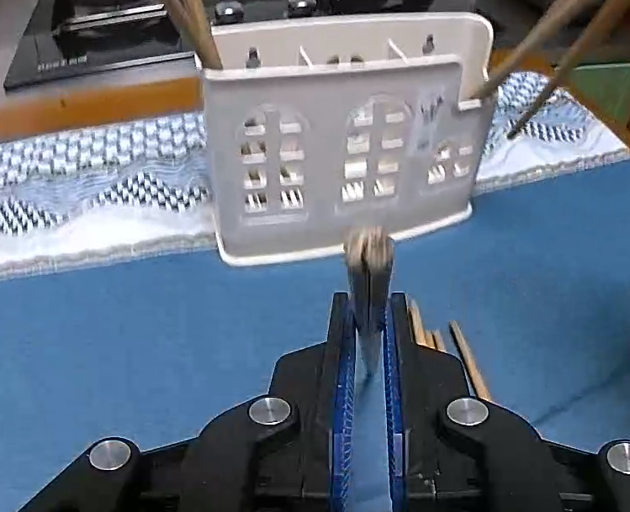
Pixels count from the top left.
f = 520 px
Q: Can you tell me which is farther away, the surface at (324, 214) or the surface at (471, 472)?
A: The surface at (324, 214).
Q: Find the distance between the surface at (52, 228) and the camera.
A: 35.8 cm.
Q: Estimate the distance between the camera and the white holder at (352, 139).
A: 29.2 cm.
